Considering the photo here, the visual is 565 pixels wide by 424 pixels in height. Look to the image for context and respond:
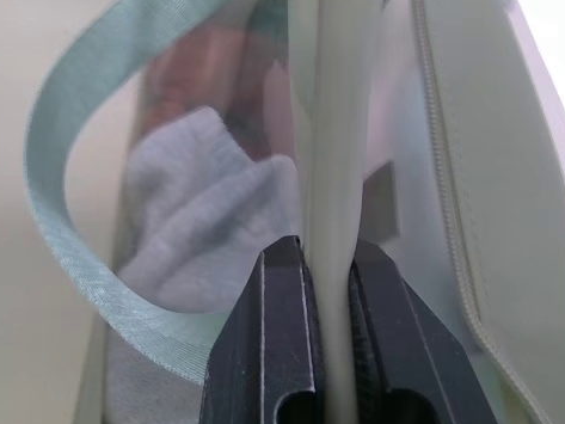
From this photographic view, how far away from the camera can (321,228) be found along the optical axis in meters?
0.075

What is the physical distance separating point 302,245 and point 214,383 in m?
0.027

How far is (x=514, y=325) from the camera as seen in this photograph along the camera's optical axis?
3.62 inches

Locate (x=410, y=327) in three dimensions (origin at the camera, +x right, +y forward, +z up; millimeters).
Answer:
(17, 64, -16)

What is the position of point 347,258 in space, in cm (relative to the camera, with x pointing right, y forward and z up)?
(1.0, 7.3, -0.7)

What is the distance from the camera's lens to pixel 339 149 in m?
0.078

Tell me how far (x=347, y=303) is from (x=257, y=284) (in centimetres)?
1.4

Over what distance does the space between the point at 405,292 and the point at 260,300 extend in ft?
0.069

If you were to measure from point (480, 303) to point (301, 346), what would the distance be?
49 millimetres

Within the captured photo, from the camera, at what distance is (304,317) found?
0.065 m

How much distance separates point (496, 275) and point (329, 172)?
1.77 inches

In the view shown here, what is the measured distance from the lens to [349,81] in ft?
0.267

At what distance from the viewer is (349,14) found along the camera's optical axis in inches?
3.41

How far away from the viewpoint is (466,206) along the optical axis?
0.333 ft

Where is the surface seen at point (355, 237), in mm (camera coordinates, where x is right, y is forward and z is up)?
(11, 75, -4)

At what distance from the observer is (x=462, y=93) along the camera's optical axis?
112 mm

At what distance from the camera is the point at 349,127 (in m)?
0.079
